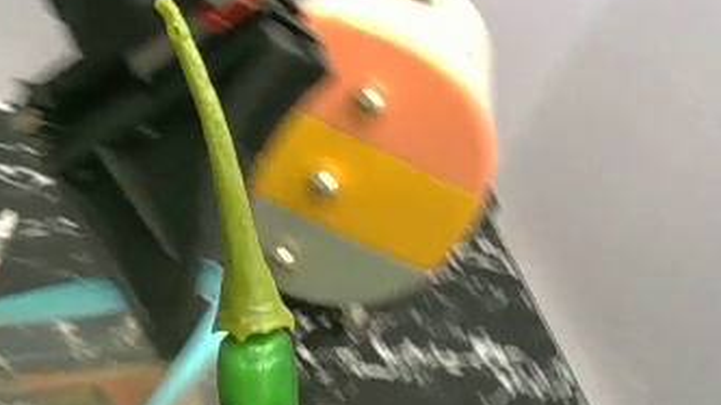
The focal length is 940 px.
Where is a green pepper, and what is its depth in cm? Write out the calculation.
Location: (258, 382)
Opposite edges: (222, 336), (293, 326)
Apparent size = √((293 - 222)² + (336 - 326)²) = 72 px
Real size ≈ 1.1 cm
Distance from the camera = focal length × real size / apparent size = 940 × 1.1 / 72 = 14.4 cm
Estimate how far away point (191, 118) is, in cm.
32.4
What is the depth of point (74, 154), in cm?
32.7
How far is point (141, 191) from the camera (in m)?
0.332
